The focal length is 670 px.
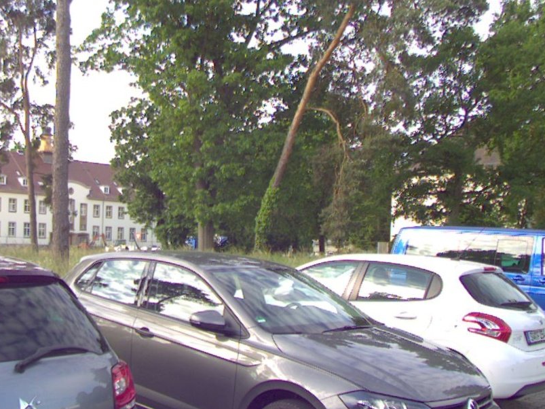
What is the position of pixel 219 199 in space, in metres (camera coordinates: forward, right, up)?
(43.77, -3.45, 0.31)

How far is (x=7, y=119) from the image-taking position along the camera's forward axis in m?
50.9

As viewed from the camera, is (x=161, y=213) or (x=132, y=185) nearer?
(x=161, y=213)

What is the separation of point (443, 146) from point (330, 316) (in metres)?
43.1

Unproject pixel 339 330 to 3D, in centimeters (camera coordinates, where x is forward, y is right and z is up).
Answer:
(478, 44, -83)

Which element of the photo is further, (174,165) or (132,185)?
(132,185)

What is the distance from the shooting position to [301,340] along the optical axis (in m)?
4.40

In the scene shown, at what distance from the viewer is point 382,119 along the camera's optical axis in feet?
138

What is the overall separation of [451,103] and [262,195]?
17190 mm

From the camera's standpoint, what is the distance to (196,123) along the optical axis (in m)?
41.6

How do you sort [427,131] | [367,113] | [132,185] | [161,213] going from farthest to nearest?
[132,185]
[161,213]
[427,131]
[367,113]

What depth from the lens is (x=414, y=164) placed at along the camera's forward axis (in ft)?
158

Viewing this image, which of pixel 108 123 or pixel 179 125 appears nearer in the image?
pixel 179 125

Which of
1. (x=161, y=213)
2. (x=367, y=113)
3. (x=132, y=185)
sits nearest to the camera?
(x=367, y=113)

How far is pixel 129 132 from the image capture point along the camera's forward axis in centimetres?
6790

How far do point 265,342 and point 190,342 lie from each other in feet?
2.07

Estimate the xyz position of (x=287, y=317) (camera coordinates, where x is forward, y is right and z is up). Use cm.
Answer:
(479, 9, -76)

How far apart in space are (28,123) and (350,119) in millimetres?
24077

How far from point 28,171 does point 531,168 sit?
3563 centimetres

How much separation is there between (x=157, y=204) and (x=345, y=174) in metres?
34.3

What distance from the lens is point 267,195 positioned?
136ft

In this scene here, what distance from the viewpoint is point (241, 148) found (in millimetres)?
41223

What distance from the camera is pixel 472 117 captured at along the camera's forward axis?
5457 centimetres
